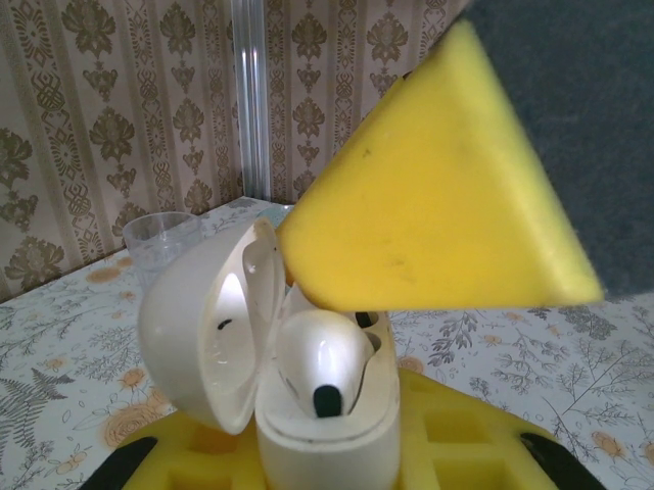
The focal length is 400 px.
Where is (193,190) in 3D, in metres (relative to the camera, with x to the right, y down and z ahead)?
(-0.243, -0.098, 0.704)

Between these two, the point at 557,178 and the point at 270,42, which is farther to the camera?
the point at 270,42

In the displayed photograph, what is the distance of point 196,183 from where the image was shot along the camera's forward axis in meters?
0.708

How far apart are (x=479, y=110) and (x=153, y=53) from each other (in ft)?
2.157

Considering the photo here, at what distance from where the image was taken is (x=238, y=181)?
80.8cm

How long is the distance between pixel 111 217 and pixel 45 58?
0.213 meters

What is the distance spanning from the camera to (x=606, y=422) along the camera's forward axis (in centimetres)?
32.9

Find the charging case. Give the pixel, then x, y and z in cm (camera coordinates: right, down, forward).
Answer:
[327, 429], at (0.0, 2.3, 4.9)

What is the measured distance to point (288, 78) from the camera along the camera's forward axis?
72.5 centimetres

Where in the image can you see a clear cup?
(164, 240)

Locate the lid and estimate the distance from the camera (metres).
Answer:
(204, 327), 0.049 metres

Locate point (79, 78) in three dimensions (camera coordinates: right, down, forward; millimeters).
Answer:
(-314, -209, 491)

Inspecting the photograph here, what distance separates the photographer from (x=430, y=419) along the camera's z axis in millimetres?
67

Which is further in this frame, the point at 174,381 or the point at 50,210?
the point at 50,210

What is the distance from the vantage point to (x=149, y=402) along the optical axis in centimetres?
33.5

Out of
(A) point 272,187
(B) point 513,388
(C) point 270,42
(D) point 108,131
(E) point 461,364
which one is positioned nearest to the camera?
(B) point 513,388

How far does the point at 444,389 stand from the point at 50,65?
572 millimetres

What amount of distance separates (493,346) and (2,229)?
1.842ft

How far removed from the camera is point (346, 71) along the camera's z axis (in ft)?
2.199

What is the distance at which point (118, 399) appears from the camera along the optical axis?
13.23 inches
